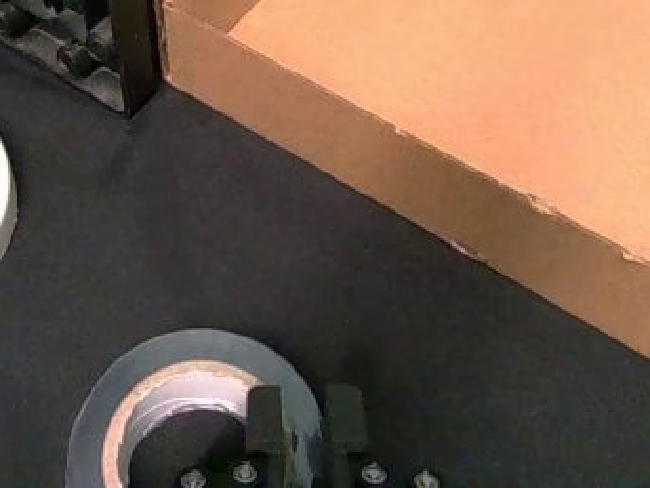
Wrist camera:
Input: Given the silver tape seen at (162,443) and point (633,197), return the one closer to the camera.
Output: The silver tape seen at (162,443)
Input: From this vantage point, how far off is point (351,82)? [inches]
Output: Around 10.4 inches
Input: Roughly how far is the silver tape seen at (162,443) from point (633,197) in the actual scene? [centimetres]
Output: Around 16.7 centimetres
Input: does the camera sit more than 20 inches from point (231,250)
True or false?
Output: False
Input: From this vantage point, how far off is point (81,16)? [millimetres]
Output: Around 238 millimetres
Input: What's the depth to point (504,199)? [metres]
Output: Around 0.205 metres
